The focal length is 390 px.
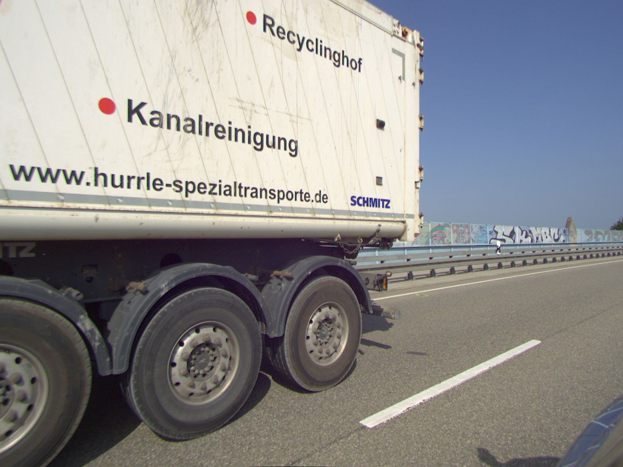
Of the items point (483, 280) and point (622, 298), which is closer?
point (622, 298)

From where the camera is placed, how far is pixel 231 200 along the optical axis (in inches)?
113

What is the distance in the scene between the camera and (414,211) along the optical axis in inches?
184

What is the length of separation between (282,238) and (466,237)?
18791mm

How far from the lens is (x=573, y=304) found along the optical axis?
27.5 feet

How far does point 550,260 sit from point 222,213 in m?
21.5

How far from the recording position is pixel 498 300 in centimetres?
875

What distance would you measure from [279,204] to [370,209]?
1.43 meters

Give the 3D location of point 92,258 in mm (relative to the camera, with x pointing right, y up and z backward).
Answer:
(-1705, -186, -2918)

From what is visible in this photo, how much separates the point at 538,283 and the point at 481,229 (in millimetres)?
10546

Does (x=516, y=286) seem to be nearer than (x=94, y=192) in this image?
No

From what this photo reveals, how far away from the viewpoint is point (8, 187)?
1945 mm

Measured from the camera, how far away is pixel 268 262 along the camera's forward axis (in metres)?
3.78

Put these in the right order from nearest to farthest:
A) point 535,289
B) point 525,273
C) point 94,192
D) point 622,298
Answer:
point 94,192 → point 622,298 → point 535,289 → point 525,273

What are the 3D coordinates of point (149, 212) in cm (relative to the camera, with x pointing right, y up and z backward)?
(-124, 16, -289)

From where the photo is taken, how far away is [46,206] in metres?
2.41

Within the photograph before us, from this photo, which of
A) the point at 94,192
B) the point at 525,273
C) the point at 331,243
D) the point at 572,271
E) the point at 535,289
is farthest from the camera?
the point at 572,271

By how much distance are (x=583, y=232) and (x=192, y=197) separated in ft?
125

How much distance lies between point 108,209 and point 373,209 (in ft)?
8.64

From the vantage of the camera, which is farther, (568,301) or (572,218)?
(572,218)

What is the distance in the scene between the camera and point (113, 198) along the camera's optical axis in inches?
107

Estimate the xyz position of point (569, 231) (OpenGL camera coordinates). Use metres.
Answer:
(19.94, 0.13, -31.03)

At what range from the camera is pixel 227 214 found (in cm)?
341
